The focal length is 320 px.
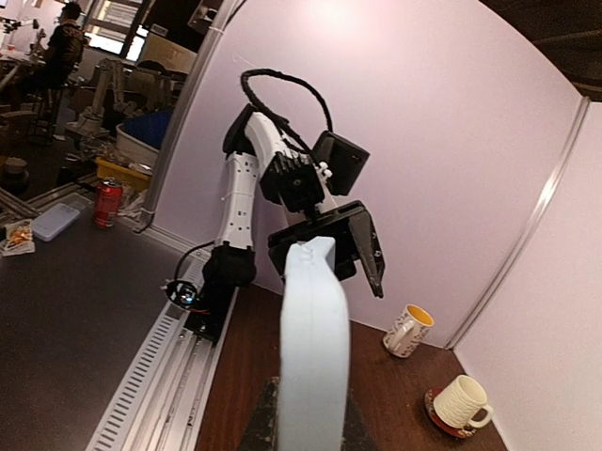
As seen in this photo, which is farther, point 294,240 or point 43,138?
point 43,138

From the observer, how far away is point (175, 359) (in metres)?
0.458

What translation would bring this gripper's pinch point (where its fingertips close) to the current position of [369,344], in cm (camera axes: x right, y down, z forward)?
(15.8, 25.2, 66.4)

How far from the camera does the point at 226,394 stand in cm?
44.5

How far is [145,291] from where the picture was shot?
0.563m

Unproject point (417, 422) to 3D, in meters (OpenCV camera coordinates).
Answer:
(0.231, 0.413, 0.545)

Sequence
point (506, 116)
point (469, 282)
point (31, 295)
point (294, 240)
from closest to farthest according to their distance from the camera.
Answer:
1. point (294, 240)
2. point (31, 295)
3. point (506, 116)
4. point (469, 282)

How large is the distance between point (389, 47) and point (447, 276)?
64.8 centimetres

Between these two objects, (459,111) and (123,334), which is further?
(459,111)

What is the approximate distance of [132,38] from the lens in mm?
3427

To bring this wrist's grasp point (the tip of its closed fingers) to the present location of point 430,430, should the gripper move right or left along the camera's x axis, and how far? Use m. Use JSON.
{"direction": "right", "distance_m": 0.257}

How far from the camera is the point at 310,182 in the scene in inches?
10.23

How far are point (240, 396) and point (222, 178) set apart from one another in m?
0.499

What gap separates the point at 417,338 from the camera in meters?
0.723

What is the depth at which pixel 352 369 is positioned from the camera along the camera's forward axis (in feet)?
2.092

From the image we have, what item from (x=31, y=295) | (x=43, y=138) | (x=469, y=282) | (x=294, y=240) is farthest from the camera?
(x=43, y=138)

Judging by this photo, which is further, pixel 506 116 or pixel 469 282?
pixel 469 282

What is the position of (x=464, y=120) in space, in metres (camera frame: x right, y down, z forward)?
(0.407, -0.262, 0.723)

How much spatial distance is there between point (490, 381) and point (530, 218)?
50.5cm

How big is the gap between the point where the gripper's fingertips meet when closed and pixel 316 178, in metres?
0.190

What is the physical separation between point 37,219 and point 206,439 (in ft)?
1.883

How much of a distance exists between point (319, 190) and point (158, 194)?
62.0cm

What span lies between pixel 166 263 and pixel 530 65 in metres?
1.090

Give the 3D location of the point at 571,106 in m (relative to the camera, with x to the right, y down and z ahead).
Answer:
(0.823, -0.360, 0.704)

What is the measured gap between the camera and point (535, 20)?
6.617ft

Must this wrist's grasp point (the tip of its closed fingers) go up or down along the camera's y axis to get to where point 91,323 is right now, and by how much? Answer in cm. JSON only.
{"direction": "down", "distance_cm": 11.1}

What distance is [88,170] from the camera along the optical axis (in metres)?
0.837
